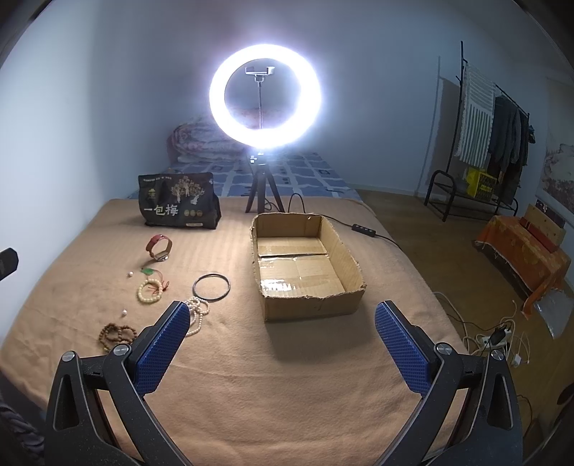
measured distance pixel (155, 338) to the cardboard box located at (305, 265) - 39.7 centimetres
point-to-point distance pixel (366, 163)–pixel (211, 174) - 168.3 centimetres
closest to lens, the cardboard box located at (305, 265) or pixel (304, 389) - pixel (304, 389)
depth excess of pixel (247, 87) over pixel (246, 364) - 16.3 centimetres
estimated depth of pixel (211, 174) - 51.1 centimetres
